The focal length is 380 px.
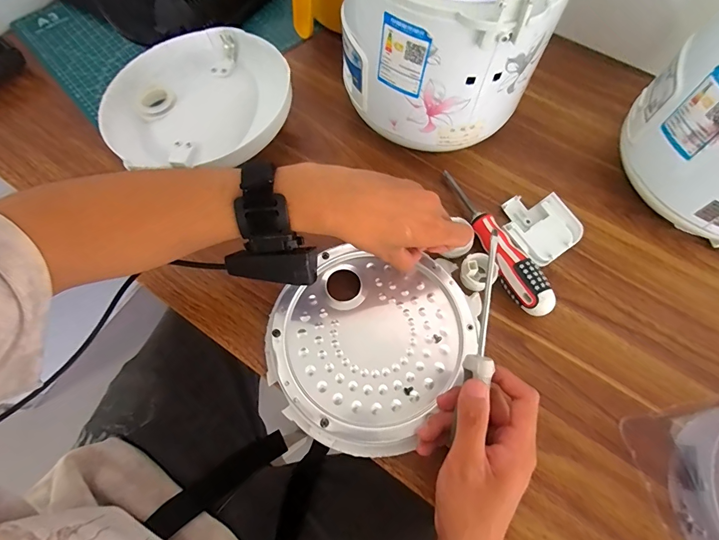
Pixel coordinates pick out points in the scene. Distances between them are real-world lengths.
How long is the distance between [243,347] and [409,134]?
27.5cm

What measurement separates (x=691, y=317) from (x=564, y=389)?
157 millimetres

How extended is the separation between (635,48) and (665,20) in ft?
0.117

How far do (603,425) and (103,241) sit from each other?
42.6 cm

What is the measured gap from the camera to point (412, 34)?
0.999 feet

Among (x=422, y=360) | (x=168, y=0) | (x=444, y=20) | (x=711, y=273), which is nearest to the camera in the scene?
(x=444, y=20)

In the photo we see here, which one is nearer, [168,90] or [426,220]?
[426,220]

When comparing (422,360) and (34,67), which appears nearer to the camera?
(422,360)

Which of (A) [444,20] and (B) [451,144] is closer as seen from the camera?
(A) [444,20]

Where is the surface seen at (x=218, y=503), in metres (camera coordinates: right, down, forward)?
(-0.158, 0.261, 0.421)

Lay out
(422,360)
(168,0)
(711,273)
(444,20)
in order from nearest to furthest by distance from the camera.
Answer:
1. (444,20)
2. (422,360)
3. (711,273)
4. (168,0)

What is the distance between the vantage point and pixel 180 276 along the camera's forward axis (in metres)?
0.386

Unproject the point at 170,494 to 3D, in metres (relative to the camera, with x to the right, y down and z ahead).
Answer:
(-0.207, 0.245, 0.411)

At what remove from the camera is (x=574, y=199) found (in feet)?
1.416

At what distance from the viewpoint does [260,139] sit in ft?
1.253

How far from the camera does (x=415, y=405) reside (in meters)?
0.326

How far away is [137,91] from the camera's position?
440 millimetres

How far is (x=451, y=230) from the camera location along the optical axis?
311 millimetres

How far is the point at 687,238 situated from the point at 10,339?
610 mm

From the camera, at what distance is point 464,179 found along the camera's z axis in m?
0.435

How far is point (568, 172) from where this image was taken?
0.444 metres

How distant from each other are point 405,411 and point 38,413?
1.172 metres

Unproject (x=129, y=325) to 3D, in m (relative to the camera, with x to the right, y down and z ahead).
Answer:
(-0.679, 0.164, 1.116)
